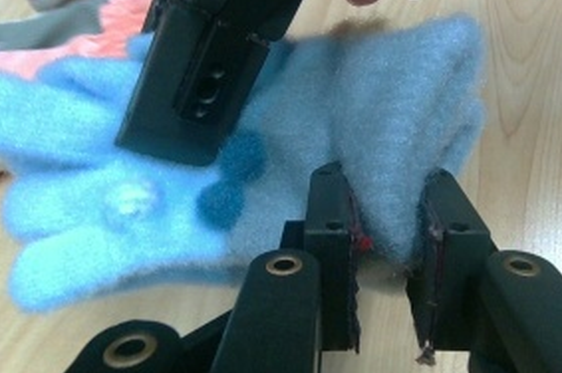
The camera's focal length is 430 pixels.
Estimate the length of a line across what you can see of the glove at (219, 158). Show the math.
True size ≈ 12.1 cm
Endpoints: (12, 183), (479, 128)
Size in the image = √((479 − 12)² + (183 − 128)²) = 470 px
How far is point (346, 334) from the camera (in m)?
0.078
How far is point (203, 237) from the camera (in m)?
0.097
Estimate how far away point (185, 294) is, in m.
0.198
